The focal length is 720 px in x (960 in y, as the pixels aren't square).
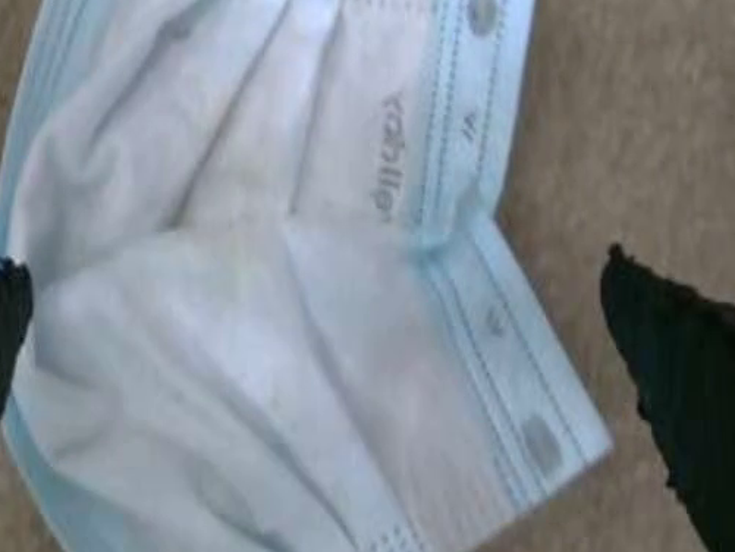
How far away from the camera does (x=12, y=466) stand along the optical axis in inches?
5.96

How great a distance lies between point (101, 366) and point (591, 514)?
4.16 inches

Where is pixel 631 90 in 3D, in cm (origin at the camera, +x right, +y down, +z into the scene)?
(5.5, -3.0, 16.0)

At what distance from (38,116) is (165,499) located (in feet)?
0.226

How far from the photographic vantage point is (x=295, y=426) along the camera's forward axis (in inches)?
5.66

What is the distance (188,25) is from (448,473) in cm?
9.0

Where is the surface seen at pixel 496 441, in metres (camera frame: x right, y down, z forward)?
(0.026, 0.025, 0.150)

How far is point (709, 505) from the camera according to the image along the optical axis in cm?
10.7

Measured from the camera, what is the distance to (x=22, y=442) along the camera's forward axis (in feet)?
0.471

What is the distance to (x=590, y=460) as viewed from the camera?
150mm

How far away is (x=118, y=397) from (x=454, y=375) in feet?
0.230

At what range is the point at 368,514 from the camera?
0.478 ft

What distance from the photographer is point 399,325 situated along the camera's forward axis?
14.9 cm

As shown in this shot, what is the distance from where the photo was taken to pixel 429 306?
15.0 centimetres

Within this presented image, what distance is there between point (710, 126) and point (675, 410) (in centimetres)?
6.4

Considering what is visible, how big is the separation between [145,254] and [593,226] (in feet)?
0.312

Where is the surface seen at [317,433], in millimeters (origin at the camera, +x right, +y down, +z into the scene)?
(-10, 24, 144)

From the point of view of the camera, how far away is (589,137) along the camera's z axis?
160 millimetres
